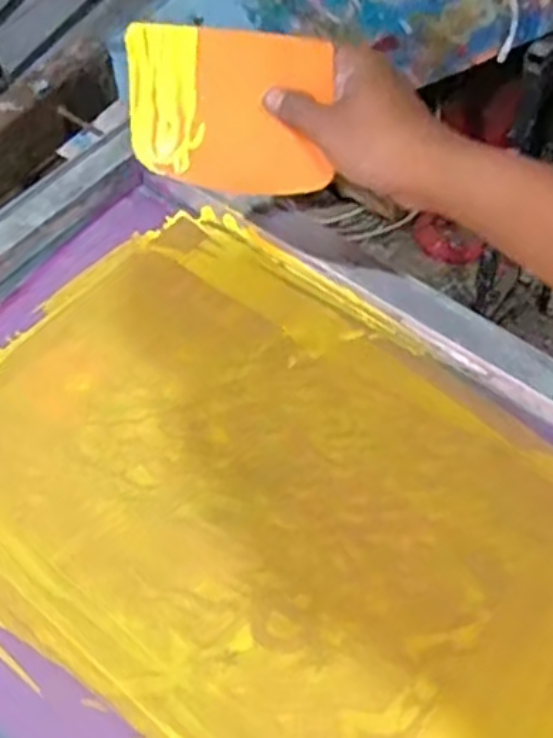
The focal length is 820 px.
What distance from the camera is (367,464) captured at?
1.839ft

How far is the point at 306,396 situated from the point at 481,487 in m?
0.14

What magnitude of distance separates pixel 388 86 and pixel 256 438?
0.24 meters

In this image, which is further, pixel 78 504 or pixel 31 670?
pixel 78 504

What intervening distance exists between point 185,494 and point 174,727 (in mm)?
149

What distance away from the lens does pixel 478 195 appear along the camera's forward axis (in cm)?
43.2

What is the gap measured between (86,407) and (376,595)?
0.787 ft

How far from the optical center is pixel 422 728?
1.504ft

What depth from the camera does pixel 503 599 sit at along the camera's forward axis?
1.644 ft

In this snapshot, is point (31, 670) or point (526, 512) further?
point (526, 512)

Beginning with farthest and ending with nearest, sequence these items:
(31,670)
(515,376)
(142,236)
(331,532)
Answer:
(142,236)
(515,376)
(331,532)
(31,670)

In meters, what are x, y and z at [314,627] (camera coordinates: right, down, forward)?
(0.024, 0.159, 0.491)

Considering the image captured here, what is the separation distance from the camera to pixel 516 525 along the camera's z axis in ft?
1.75

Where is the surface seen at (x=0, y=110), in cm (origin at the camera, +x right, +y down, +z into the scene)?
(-25.4, -23.6, 78.4)

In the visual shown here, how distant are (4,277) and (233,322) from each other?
0.18 meters

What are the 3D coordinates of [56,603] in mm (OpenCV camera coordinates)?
(-135, 144, 494)

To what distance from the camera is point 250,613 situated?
19.43 inches

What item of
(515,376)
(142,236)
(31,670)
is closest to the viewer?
(31,670)

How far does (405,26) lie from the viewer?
1.25 meters

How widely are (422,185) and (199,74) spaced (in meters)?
0.17

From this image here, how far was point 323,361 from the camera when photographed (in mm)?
613

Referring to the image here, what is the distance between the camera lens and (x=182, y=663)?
47.4cm

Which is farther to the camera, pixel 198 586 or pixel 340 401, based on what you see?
pixel 340 401
